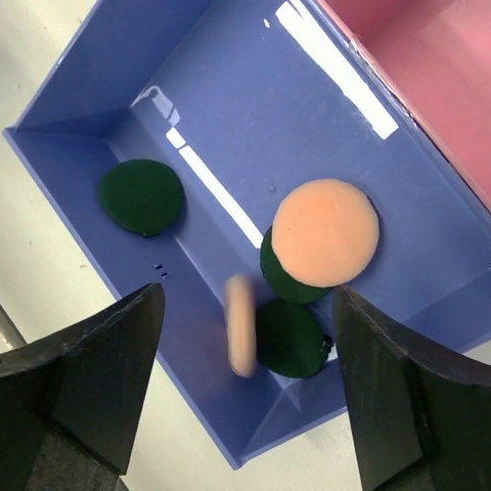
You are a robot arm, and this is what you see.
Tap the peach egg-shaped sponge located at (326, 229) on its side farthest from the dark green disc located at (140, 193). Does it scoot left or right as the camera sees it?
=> left
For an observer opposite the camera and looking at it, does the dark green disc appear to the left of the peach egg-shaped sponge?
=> no
